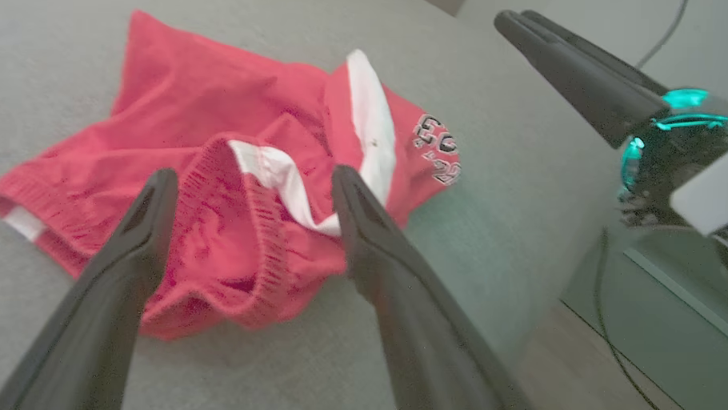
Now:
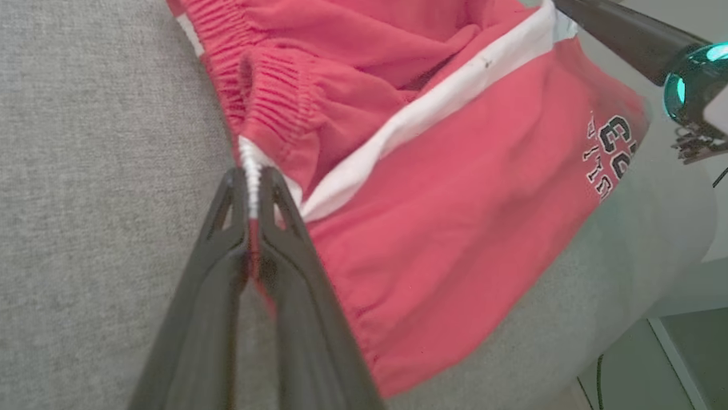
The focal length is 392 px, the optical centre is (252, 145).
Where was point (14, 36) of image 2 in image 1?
out of view
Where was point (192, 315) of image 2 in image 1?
on the gripper
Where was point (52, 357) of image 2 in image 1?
out of view
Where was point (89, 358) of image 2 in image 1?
out of view
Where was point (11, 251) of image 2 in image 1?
out of view
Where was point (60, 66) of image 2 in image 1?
out of view
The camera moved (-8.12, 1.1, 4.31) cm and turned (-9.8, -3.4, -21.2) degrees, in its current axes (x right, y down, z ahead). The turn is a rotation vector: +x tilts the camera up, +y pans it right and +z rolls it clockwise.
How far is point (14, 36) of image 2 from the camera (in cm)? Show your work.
Match in image 1: out of view, so can't triangulate
Estimated depth ≈ 12.8 cm
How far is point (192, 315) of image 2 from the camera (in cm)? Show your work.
Match in image 1: it moves with the camera, so can't triangulate
Estimated depth ≈ 6.2 cm
